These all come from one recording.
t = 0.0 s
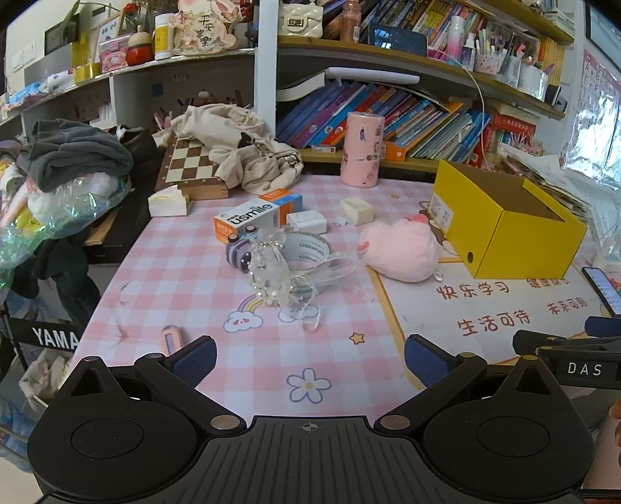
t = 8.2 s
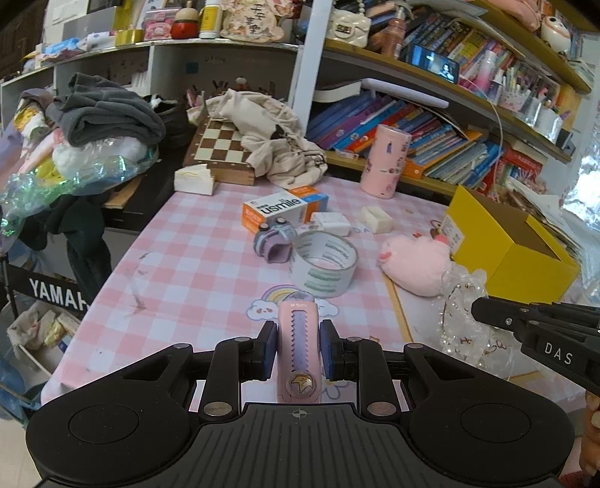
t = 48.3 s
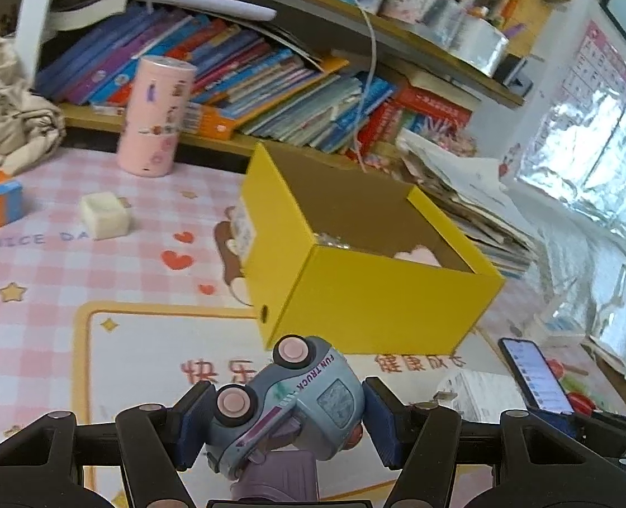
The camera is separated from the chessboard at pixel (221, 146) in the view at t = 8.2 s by 0.520 m.
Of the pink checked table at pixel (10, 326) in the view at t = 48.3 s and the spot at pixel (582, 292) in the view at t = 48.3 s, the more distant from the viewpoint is the spot at pixel (582, 292) in the view at t = 48.3 s.
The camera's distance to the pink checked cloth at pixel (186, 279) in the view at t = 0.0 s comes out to 0.357 m.
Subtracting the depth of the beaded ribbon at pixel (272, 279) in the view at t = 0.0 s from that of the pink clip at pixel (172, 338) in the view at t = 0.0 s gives -0.059 m.
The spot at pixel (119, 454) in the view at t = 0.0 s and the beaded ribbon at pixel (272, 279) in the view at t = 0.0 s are 0.282 m apart.
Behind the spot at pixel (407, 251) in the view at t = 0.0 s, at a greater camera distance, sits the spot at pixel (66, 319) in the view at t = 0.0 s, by 0.423 m.
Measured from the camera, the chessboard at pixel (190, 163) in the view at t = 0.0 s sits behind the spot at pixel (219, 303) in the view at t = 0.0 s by 0.194 m.
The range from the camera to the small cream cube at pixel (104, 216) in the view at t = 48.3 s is 0.395 m.
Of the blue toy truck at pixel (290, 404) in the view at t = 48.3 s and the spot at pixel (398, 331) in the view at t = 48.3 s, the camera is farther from the spot at pixel (398, 331) in the view at t = 48.3 s.
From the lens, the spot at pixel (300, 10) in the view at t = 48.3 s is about 0.695 m away.
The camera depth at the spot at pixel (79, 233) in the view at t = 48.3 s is 0.398 m.
